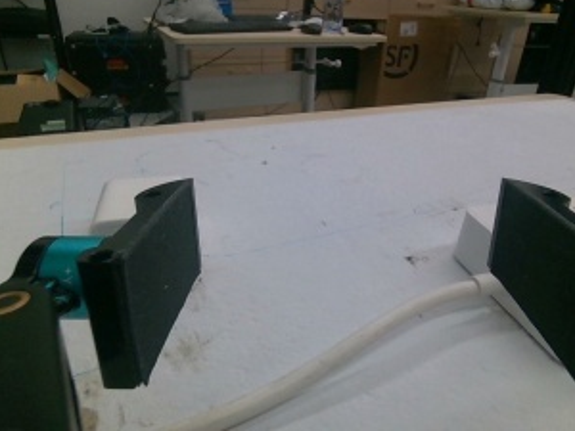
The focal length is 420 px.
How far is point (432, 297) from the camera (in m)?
0.18
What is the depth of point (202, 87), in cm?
179.2
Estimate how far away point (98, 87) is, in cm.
248.6
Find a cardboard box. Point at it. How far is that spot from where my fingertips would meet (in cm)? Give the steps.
Where the fingertips would meet: pixel (344, 228), depth ~ 11.4 cm
Cardboard box: pixel (403, 69), depth ~ 261.7 cm
Ahead = object depth - fingertip depth = 261.7 - 11.4 = 250.3 cm
Right of the fingertips ~ 58.5 cm
Down from the fingertips ~ -83.5 cm
Distance = sqrt(ahead**2 + right**2 + down**2) = sqrt(250.3**2 + 58.5**2 + (-83.5)**2) = 270.3 cm
